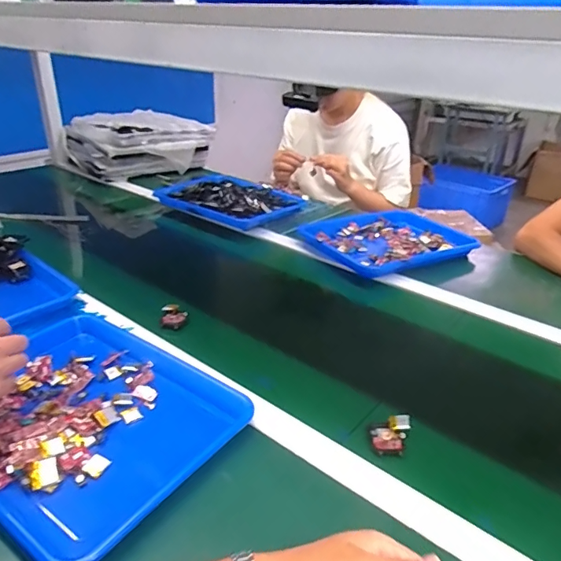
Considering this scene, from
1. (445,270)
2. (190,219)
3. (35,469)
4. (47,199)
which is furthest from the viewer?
(47,199)

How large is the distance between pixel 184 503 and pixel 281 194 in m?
0.826

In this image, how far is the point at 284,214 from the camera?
1.082m

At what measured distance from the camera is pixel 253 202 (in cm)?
108.4

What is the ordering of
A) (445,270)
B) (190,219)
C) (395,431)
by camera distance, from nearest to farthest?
(395,431) < (445,270) < (190,219)

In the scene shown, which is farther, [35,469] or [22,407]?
[22,407]

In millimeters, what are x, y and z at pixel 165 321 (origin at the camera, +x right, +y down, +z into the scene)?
(-168, 60, 693)

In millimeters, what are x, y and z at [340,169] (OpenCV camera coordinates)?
(148, -273, 1177)

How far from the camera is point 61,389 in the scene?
1.825ft

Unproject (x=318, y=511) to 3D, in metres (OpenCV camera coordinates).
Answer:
(0.039, 0.237, 0.477)

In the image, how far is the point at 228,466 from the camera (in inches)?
18.62

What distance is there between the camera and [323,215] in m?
1.147

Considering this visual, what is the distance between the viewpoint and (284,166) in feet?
4.102

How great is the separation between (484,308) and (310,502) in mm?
482

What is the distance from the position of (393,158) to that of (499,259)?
41.8cm

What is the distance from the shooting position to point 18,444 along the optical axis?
0.468 meters

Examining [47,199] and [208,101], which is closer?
[47,199]

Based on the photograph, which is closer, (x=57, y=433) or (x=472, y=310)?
(x=57, y=433)

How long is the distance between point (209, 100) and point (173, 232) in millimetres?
1103

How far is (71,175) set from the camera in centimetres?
135.0

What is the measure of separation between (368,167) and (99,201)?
76.2 cm

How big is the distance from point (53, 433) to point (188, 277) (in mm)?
1151

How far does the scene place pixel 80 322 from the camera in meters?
0.663
